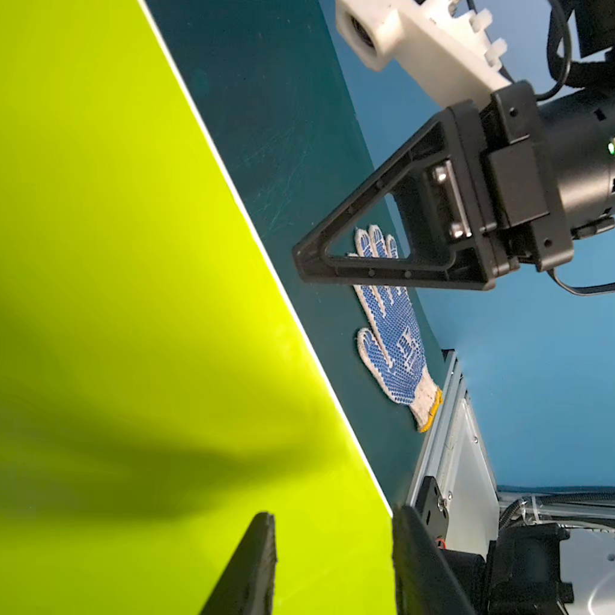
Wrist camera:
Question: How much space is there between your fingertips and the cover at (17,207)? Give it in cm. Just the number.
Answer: 8.5

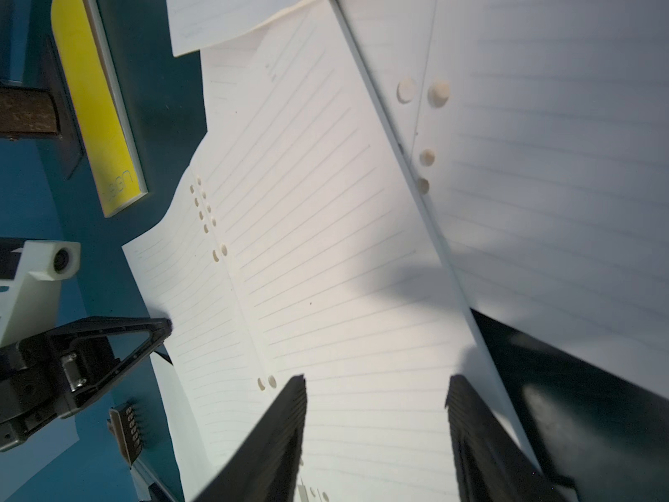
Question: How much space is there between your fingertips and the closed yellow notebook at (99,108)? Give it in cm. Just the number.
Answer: 37.0

